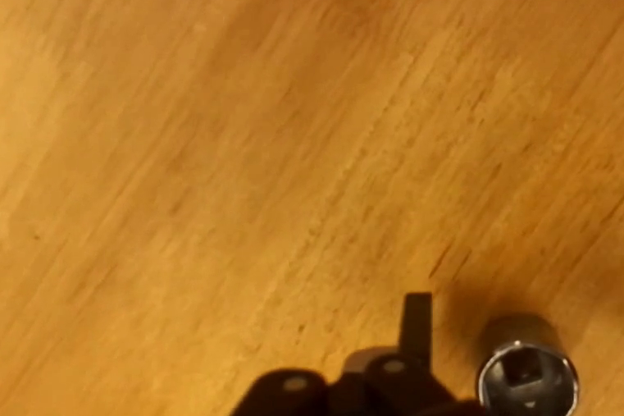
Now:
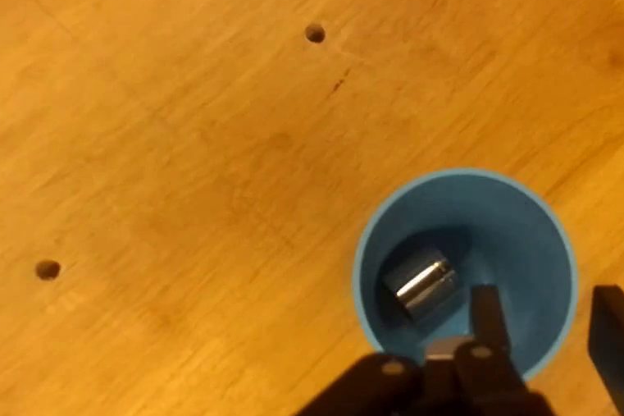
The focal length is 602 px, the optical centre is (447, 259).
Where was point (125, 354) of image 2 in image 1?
[310, 79]
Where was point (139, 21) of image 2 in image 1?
out of view
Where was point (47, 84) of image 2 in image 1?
out of view
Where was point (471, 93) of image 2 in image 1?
out of view
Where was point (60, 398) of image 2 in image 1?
[239, 160]
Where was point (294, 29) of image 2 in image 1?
out of view
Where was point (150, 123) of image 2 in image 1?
out of view
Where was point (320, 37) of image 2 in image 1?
out of view
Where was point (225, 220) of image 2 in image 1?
out of view
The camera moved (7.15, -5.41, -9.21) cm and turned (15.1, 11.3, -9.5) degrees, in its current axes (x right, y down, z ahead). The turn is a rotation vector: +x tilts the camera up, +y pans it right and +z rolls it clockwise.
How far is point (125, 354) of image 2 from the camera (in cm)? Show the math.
In image 1: (310, 79)
Lens distortion: small
With the camera's turn undone = (310, 79) rotated by (-15.1, -11.3, 9.5) degrees = (207, 207)
Disparity in y = 207 - 354 = -147 px
Pixels from centre = 207 - 259 = -52 px
Depth = (focal length · move down - pixels from centre · move ahead) / disparity = (602 · (-5.41) - (-52) · (-9.21)) / (-147) = (-3256.82 - 478.92) / (-147) = -3735.74 / (-147) = 25.4 cm
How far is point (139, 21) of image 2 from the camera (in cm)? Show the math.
In image 1: out of view, so can't triangulate
Depth by eye ≈ 26.7 cm
